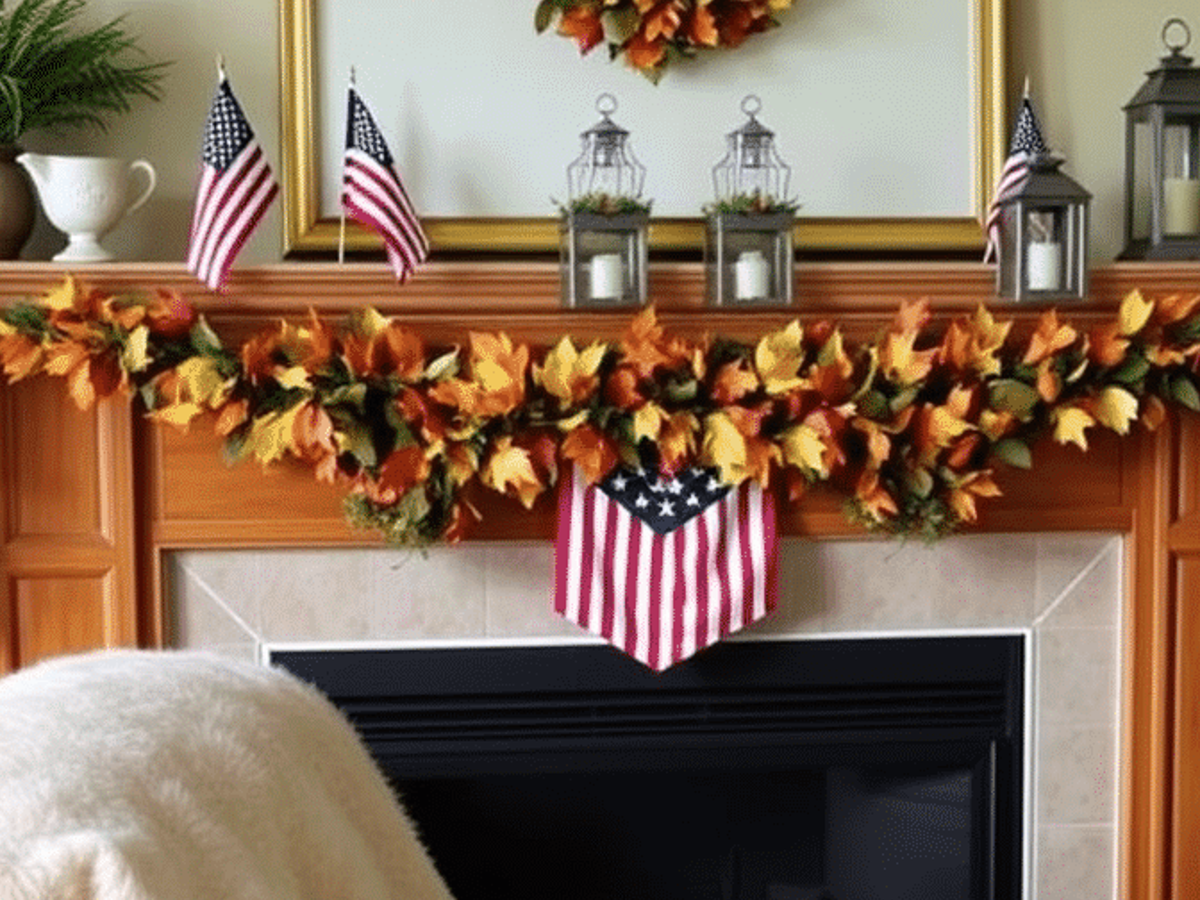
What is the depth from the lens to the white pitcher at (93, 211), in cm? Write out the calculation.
Edge pixels: (20, 165), (152, 165)
Real span across the line of sight ≈ 17.7 cm
Apparent span = 152 − 20 = 132 px
Focal length ≈ 2700 px
Distance = focal length × real span ÷ apparent span = 2700 × 17.7 ÷ 132 = 362.0 cm
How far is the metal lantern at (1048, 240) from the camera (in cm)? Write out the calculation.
Edge pixels: (1047, 160), (1042, 299)
Real span across the line of sight ≈ 19.4 cm
Apparent span = √((1047 − 1042)² + (299 − 160)²) = 139 px
Distance = focal length × real span ÷ apparent span = 2700 × 19.4 ÷ 139 = 376.8 cm
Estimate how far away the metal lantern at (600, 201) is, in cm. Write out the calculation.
Edge pixels: (605, 94), (605, 303)
Real span across the line of sight ≈ 28.4 cm
Apparent span = 303 − 94 = 209 px
Distance = focal length × real span ÷ apparent span = 2700 × 28.4 ÷ 209 = 366.9 cm
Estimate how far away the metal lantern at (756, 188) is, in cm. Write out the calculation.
Edge pixels: (750, 97), (750, 304)
Real span across the line of sight ≈ 28.5 cm
Apparent span = 304 − 97 = 207 px
Distance = focal length × real span ÷ apparent span = 2700 × 28.5 ÷ 207 = 371.7 cm
